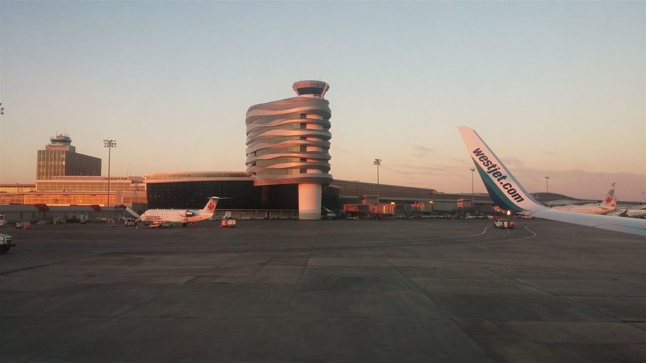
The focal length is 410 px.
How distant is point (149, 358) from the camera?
9531 millimetres

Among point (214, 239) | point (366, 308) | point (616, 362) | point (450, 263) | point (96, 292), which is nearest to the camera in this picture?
point (616, 362)

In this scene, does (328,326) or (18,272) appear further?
(18,272)

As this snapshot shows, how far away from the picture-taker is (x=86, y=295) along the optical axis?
54.2 feet

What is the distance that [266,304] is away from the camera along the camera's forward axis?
15.1 metres

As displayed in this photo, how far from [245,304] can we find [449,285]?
9.78 meters

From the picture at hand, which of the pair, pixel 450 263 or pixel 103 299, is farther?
pixel 450 263

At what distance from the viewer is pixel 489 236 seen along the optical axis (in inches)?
2180

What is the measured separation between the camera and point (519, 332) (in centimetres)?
1179

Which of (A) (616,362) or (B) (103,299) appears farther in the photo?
(B) (103,299)

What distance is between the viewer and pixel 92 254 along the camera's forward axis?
3209cm

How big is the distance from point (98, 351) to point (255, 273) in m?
12.5

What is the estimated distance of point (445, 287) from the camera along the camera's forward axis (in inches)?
736

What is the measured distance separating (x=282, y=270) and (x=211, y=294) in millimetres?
7162

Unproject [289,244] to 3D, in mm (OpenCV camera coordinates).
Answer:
(-3368, 6382, 41562)

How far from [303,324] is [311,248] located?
24516 millimetres

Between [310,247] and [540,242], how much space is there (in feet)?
87.5

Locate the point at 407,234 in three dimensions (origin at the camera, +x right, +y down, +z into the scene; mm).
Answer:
(11538, 7303, 56000)

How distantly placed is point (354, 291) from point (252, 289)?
177 inches

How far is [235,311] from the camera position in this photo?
1404 centimetres

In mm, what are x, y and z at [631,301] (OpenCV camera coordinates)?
(12205, 4750, 16156)

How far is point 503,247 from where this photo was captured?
39.6 m

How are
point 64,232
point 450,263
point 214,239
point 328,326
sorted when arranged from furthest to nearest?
point 64,232, point 214,239, point 450,263, point 328,326
